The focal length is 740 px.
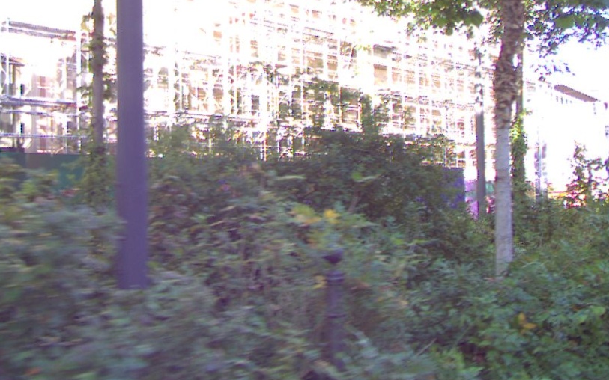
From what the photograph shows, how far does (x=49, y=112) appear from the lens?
20.1 m

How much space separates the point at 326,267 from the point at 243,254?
1.26 meters

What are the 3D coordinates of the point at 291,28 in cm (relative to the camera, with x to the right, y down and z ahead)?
(-54, -579, 2771)

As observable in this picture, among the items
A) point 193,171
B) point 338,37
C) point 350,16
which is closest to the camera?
point 193,171

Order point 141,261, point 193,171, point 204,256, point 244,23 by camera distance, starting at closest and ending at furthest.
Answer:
point 141,261 < point 204,256 < point 193,171 < point 244,23

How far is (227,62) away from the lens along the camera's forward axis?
89.1 ft

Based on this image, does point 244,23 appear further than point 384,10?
Yes

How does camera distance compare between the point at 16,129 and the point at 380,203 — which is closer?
the point at 380,203

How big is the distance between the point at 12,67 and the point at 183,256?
20137 mm

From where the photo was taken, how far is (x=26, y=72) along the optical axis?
22.6 m

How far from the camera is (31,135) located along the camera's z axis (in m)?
22.4

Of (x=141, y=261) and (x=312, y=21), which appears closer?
(x=141, y=261)

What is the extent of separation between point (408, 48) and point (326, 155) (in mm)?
31511

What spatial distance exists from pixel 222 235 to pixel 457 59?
36.7m

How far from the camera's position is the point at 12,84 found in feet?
73.5

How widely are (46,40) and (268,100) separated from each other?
55.0 feet

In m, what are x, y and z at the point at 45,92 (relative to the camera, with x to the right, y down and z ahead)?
(-8.27, -3.01, 22.75)

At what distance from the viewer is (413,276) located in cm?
626

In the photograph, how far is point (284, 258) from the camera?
554 cm

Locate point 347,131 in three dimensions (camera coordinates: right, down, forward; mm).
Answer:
(398, -554, 7369)

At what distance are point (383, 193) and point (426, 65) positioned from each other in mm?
36464

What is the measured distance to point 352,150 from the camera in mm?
7272

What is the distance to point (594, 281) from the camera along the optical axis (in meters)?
5.54
